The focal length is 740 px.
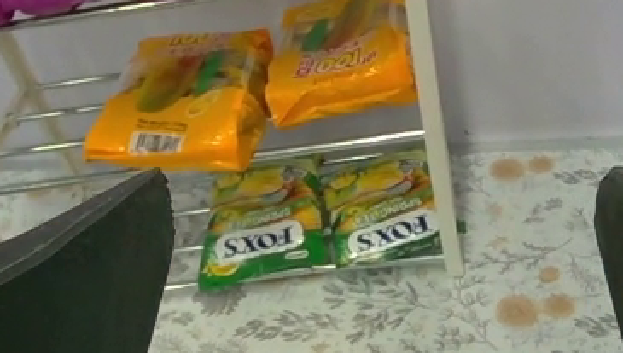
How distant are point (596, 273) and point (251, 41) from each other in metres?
0.41

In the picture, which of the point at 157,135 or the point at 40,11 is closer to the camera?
the point at 40,11

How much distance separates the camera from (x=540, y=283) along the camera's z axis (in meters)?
0.72

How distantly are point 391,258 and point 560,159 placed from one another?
253 millimetres

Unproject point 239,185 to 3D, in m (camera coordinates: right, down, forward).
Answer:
(-0.078, 0.008, 0.848)

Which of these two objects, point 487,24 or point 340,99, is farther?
point 487,24

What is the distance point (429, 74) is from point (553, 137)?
0.34 metres

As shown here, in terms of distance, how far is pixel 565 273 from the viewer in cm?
72.7

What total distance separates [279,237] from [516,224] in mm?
253

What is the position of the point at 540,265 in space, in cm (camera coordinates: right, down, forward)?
(23.2, 8.9, 74.1)

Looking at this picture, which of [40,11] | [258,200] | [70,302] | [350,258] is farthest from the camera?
[258,200]

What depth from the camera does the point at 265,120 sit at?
2.192ft

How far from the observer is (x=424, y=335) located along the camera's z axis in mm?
716

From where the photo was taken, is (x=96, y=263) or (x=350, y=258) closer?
(x=96, y=263)

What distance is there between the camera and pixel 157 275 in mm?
148

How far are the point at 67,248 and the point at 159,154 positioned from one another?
1.728 ft

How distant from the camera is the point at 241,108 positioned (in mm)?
632

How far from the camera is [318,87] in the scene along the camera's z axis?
0.63 meters

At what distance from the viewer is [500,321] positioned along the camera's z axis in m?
0.71

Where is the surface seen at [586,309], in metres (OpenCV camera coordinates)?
(0.260, 0.125, 0.691)

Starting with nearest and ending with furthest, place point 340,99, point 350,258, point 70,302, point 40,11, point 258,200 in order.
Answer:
point 70,302
point 40,11
point 340,99
point 350,258
point 258,200

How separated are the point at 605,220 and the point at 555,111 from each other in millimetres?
765

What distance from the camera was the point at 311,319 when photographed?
0.76 m
